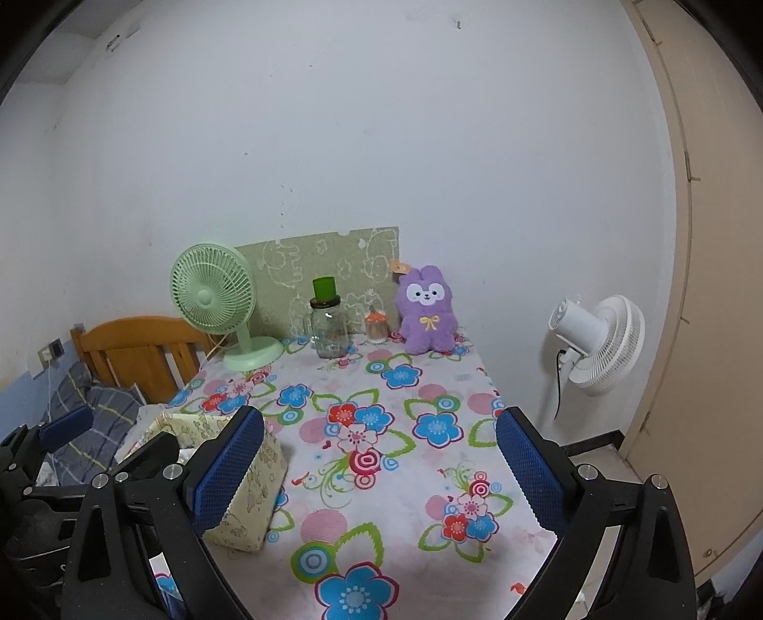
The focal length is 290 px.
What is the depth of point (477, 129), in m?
0.61
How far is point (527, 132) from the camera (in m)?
0.60
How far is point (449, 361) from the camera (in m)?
0.64
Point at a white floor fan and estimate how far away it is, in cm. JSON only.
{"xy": [605, 338], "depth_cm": 59.8}
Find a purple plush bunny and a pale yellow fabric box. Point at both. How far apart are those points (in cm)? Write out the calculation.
Purple plush bunny: pixel (422, 300), depth ≈ 68.7 cm
Pale yellow fabric box: pixel (242, 530), depth ≈ 23.0 cm
Difference in the image plane ≈ 37.1 cm
Depth difference = 68.7 − 23.0 = 45.7 cm
Straight-line distance = √(difference in the image plane² + depth difference²) = √(37.1² + 45.7²) = 58.9 cm
